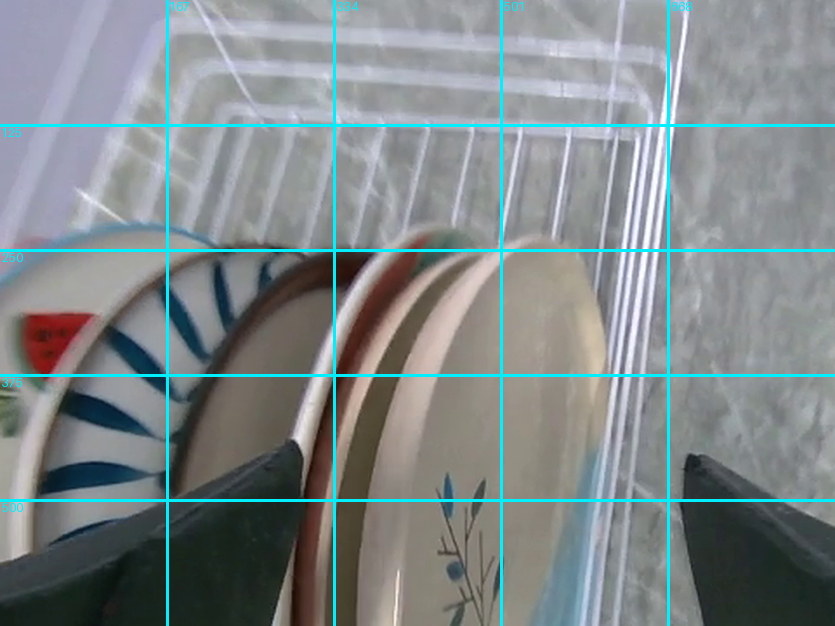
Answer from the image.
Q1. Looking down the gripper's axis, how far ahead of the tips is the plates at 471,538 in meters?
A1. 0.016 metres

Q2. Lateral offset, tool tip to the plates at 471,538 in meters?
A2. 0.009 metres left

